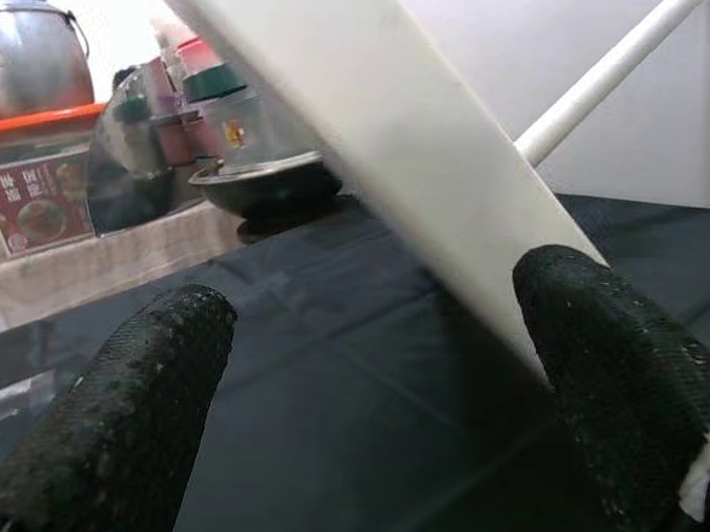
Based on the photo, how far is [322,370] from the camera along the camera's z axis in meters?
0.375

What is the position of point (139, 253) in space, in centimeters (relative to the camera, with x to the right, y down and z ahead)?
(-48.5, -3.0, 110.1)

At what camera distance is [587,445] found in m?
0.079

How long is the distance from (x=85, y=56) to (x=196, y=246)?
1.626ft

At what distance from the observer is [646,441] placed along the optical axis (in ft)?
0.213

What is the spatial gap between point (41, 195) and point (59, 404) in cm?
115.0

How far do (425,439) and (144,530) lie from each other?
0.790ft

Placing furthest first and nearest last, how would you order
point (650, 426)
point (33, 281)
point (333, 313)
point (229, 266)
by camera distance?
point (33, 281), point (229, 266), point (333, 313), point (650, 426)

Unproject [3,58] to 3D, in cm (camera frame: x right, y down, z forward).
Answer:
(-71.5, -42.2, 97.9)

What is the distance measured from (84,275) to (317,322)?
32.00 inches

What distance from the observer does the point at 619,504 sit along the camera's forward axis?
0.233 ft

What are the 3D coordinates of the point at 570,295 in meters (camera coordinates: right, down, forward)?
(0.036, 0.005, 0.083)

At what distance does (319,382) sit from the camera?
36.0 cm

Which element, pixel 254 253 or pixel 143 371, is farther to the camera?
pixel 254 253

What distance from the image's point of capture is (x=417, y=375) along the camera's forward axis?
345 millimetres

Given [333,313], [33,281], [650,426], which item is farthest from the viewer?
[33,281]

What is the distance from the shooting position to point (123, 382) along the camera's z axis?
2.56 inches

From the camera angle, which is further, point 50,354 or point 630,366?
point 50,354

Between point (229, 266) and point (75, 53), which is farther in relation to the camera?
point (75, 53)

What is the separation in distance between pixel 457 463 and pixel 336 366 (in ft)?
0.439

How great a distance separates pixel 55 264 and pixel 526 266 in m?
1.138

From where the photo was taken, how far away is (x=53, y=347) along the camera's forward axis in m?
0.537

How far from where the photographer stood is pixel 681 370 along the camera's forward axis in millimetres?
62
